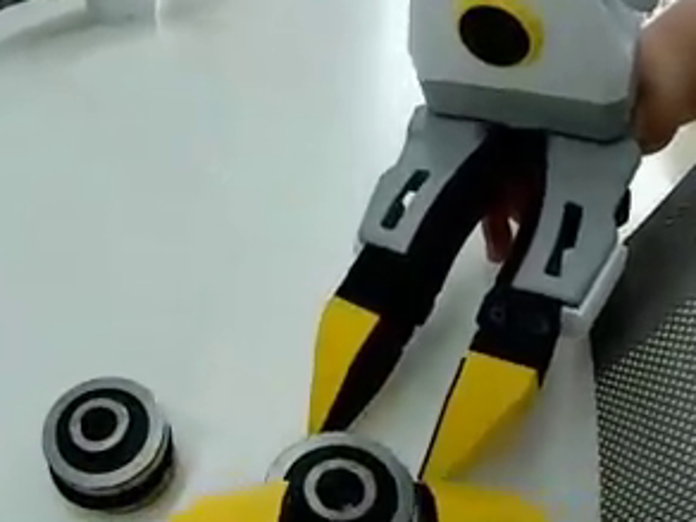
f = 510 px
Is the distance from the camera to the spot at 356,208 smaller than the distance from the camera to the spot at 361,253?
no
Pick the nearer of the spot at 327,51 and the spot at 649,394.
the spot at 649,394
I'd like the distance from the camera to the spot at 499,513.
3.5 inches
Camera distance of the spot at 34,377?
6.6 inches
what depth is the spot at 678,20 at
7.3 inches
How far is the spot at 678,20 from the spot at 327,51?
15.4 inches
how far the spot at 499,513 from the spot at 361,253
4.1 inches
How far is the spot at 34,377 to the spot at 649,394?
9.9 inches
